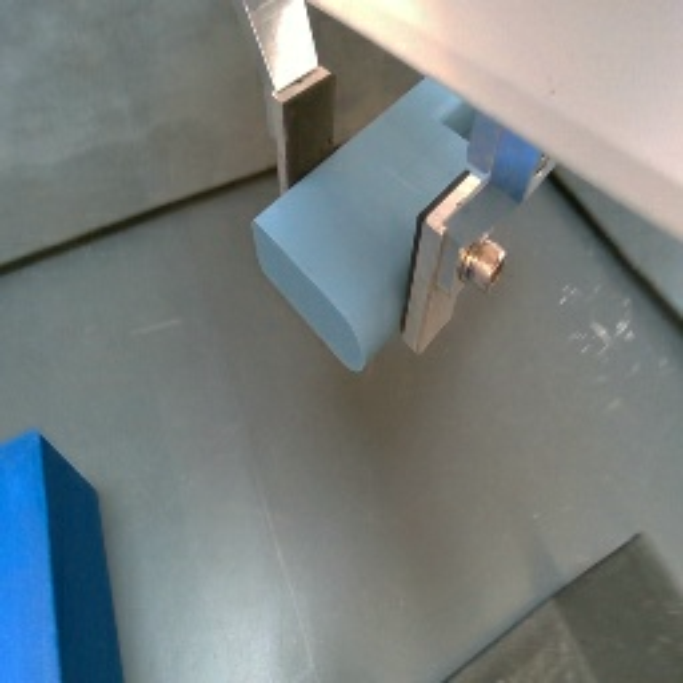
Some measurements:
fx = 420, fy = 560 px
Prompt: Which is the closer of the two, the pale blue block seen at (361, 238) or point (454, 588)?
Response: The pale blue block seen at (361, 238)

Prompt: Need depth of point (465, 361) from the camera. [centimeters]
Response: 23.6 centimeters

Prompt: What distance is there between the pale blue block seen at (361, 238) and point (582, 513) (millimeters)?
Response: 153 millimeters

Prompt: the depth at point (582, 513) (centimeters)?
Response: 19.9 centimeters

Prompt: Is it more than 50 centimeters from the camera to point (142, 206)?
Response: No

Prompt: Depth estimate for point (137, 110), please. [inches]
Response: 10.3 inches

